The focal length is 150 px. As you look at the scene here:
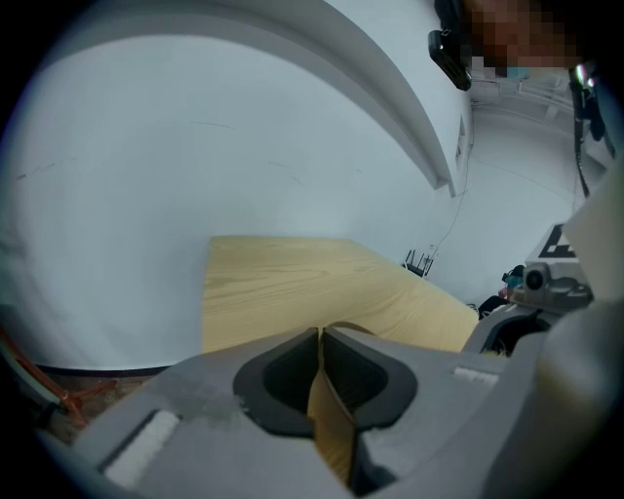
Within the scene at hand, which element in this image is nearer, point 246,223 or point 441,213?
point 246,223

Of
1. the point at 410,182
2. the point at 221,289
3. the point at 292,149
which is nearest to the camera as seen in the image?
the point at 221,289

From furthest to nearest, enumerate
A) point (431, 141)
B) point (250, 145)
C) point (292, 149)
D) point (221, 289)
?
point (431, 141) → point (292, 149) → point (250, 145) → point (221, 289)

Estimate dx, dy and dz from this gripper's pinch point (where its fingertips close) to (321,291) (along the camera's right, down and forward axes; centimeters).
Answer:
(0.5, 2.2, 15.7)

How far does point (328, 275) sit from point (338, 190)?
1.273 ft

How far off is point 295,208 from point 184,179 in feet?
1.122

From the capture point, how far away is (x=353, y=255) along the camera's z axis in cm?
48.8

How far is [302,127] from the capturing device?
378 millimetres

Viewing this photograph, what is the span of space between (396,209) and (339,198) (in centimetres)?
52.2

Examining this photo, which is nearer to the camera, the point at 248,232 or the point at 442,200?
the point at 248,232

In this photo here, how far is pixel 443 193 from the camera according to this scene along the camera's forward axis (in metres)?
1.192

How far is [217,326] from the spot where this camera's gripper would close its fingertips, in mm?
138

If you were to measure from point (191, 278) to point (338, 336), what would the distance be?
19.57 inches

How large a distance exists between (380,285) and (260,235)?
38.4cm

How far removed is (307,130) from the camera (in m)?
0.390

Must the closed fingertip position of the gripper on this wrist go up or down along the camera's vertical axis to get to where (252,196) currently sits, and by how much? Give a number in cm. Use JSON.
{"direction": "up", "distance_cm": 21.5}

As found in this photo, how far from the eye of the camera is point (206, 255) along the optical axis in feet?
1.264

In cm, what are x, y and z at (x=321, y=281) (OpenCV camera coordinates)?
(1.5, 6.2, 30.1)

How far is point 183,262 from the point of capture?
1.155 ft

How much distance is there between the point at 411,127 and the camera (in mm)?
595

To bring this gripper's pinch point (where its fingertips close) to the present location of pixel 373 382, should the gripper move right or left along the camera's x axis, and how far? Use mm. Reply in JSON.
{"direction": "right", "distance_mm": 19}

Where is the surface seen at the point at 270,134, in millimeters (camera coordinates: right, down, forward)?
(-123, -331, 344)

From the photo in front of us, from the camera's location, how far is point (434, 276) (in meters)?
1.622

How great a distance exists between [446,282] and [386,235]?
1.494 m

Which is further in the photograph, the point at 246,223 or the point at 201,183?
the point at 246,223

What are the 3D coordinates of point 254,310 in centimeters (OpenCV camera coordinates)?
(-8.3, 8.3, 19.2)

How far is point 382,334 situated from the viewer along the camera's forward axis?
19.7 cm
